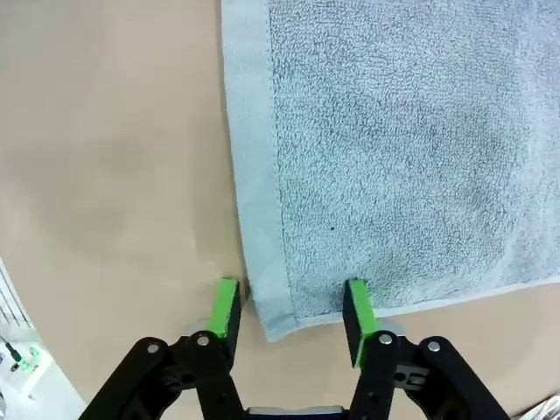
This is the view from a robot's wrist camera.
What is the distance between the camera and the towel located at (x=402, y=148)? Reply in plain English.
The towel located at (x=402, y=148) lies at roughly 12.3 cm from the camera.
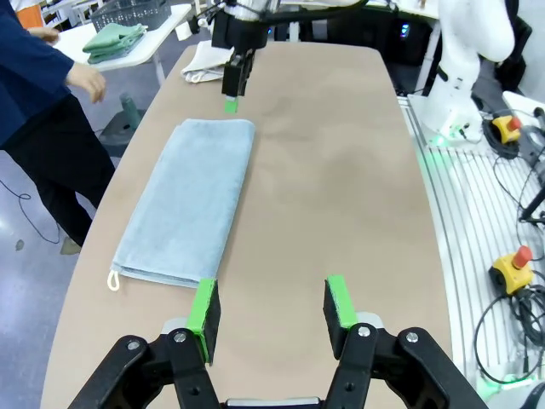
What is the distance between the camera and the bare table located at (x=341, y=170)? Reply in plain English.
The bare table located at (x=341, y=170) lies at roughly 54.6 cm from the camera.
